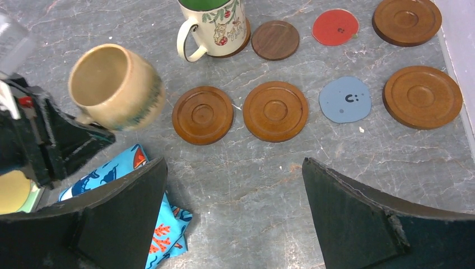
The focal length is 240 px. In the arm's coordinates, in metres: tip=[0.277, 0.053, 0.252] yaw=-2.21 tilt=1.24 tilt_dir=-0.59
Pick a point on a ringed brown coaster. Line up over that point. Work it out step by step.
Ringed brown coaster: pixel (203, 113)
Where the gripper would land: (257, 198)
Gap right in the image: about -0.090 m
Gap up in the image: about 0.146 m
Image right, in the arm's axes = (cos(yaw), sin(yaw)) = (cos(-2.21), sin(-2.21)) = (-0.597, -0.803)
Image up, in the arm's axes = (-sin(yaw), cos(yaw)) = (0.803, -0.597)
Move = gap right * image right + gap up * image up = -0.090 * (-0.597, -0.803) + 0.146 * (0.803, -0.597) = (0.171, -0.015) m
New position = tip + move = (0.277, 0.053) + (0.171, -0.015) = (0.448, 0.038) m
Distance to move = sqrt(0.171^2 + (-0.015)^2) = 0.172 m
Lined up to begin with (within 0.02 m)? 0.172 >= 0.02, so no
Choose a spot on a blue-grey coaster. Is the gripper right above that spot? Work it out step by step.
Blue-grey coaster: pixel (343, 98)
Where the gripper would land: (257, 198)
Gap right in the image: about 0.150 m
Gap up in the image: about 0.162 m
Image right, in the arm's axes = (cos(yaw), sin(yaw)) = (cos(-2.21), sin(-2.21)) = (-0.597, -0.803)
Image up, in the arm's axes = (-sin(yaw), cos(yaw)) = (0.803, -0.597)
Move = gap right * image right + gap up * image up = 0.150 * (-0.597, -0.803) + 0.162 * (0.803, -0.597) = (0.041, -0.217) m
New position = tip + move = (0.277, 0.053) + (0.041, -0.217) = (0.318, -0.164) m
Distance to move = sqrt(0.041^2 + (-0.217)^2) = 0.221 m
Lined up (within 0.02 m)? 0.221 >= 0.02, so no
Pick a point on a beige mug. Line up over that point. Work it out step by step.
Beige mug: pixel (111, 77)
Where the gripper would land: (257, 198)
Gap right in the image: about -0.181 m
Gap up in the image: about 0.147 m
Image right, in the arm's axes = (cos(yaw), sin(yaw)) = (cos(-2.21), sin(-2.21)) = (-0.597, -0.803)
Image up, in the arm's axes = (-sin(yaw), cos(yaw)) = (0.803, -0.597)
Move = gap right * image right + gap up * image up = -0.181 * (-0.597, -0.803) + 0.147 * (0.803, -0.597) = (0.226, 0.058) m
New position = tip + move = (0.277, 0.053) + (0.226, 0.058) = (0.503, 0.111) m
Distance to move = sqrt(0.226^2 + 0.058^2) = 0.233 m
Lined up to begin with (within 0.02 m)? 0.233 >= 0.02, so no
